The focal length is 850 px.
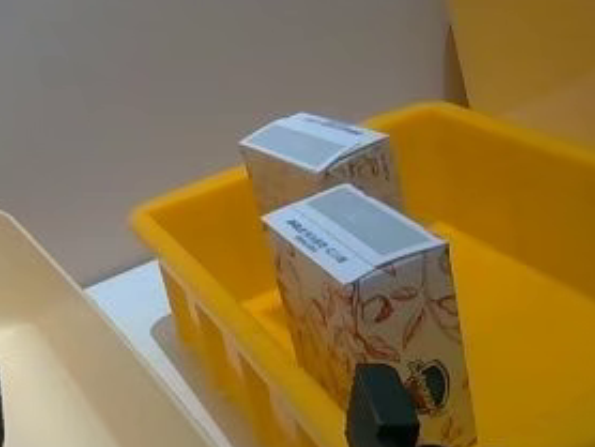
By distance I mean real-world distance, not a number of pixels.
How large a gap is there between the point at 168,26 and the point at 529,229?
8.85 inches

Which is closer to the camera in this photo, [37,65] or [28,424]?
[28,424]

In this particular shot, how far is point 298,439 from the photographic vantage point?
0.911 feet

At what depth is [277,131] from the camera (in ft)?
1.22

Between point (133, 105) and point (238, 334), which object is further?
point (133, 105)

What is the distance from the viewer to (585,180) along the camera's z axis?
37.3cm

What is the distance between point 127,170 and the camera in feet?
1.63

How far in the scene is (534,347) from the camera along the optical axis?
1.222ft

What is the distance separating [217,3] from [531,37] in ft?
0.57

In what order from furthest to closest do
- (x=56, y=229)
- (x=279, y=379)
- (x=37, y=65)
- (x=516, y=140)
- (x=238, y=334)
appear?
1. (x=56, y=229)
2. (x=37, y=65)
3. (x=516, y=140)
4. (x=238, y=334)
5. (x=279, y=379)

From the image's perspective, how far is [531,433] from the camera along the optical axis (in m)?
0.23

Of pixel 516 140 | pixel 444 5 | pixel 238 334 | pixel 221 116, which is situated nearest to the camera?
pixel 238 334

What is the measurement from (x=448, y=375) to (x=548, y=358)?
10.1 cm

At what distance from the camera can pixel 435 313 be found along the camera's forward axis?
26.9 cm

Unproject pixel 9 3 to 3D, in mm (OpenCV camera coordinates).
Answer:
(-152, -118, 430)

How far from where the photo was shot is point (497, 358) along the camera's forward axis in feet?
1.22

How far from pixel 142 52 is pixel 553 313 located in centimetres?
25.7

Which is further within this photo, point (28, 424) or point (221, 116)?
point (221, 116)

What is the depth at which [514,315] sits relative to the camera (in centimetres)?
39.4

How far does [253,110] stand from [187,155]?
51 mm

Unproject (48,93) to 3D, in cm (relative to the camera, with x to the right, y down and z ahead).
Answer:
(-13.9, -7.3, 45.6)

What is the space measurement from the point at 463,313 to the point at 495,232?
0.06 meters

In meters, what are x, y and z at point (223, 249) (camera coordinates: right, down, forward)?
(-0.038, 0.013, 0.430)
